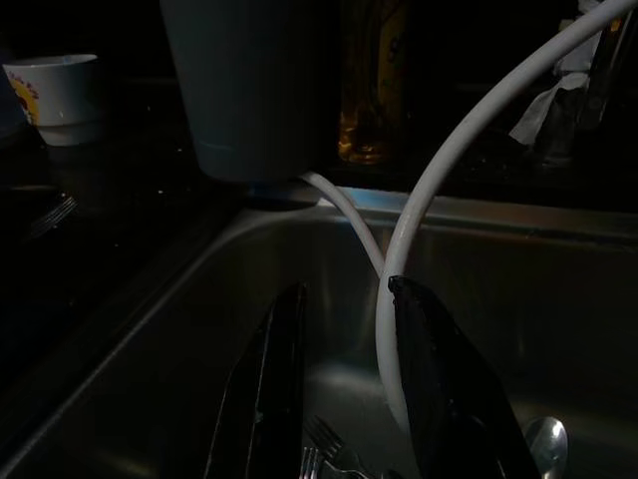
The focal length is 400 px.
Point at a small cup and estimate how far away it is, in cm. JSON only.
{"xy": [58, 89], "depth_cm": 39.6}
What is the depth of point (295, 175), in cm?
33.7
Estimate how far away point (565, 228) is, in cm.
29.4
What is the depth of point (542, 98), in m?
0.29
